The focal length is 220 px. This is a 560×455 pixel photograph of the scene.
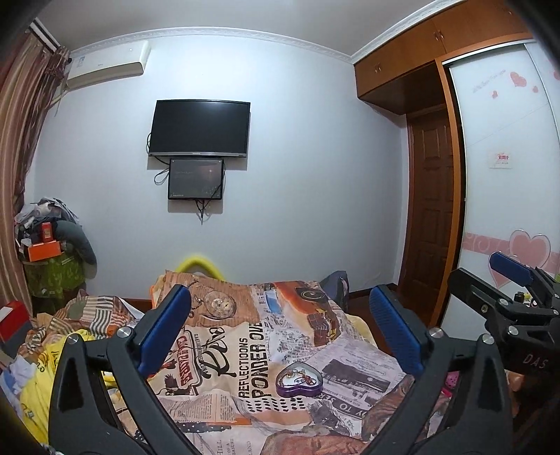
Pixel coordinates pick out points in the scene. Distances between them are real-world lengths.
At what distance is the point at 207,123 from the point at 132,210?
0.842 m

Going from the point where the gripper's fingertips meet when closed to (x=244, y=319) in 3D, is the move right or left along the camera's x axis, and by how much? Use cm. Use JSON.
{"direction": "left", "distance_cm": 13.0}

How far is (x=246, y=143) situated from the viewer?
4.814ft

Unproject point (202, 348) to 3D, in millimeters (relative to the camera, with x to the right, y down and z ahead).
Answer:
(-205, 323, 473)

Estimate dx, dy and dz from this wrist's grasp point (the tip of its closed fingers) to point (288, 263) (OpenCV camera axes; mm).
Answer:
(67, 277, 1619)

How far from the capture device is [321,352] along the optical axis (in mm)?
504

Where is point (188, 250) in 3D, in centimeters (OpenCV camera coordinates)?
(-68.5, 18.0, 148.5)

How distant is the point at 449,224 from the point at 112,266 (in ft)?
9.447

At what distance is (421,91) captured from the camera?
1.318 m

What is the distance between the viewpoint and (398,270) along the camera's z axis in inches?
84.12

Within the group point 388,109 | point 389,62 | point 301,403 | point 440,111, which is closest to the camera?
point 301,403

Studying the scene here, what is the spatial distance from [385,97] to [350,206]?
1159 mm

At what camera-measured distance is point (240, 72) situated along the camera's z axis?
1.426 metres

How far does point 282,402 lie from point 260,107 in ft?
5.802

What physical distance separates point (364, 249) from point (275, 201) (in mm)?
1020

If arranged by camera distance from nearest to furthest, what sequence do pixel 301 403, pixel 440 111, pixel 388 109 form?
pixel 301 403
pixel 440 111
pixel 388 109

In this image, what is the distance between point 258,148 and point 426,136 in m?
1.692

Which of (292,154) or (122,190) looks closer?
(122,190)

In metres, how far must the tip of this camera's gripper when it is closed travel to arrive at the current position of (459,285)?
0.120

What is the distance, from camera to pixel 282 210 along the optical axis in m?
1.681

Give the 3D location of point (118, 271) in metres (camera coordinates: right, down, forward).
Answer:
(-1.271, 0.355, 1.308)

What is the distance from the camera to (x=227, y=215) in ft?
5.088

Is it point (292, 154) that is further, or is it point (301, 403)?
point (292, 154)

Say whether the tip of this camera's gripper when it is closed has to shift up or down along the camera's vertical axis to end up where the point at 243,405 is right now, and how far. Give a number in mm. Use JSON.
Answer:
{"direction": "down", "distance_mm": 309}

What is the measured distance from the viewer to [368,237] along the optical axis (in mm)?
1996

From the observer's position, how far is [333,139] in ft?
5.743

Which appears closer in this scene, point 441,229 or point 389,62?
point 389,62
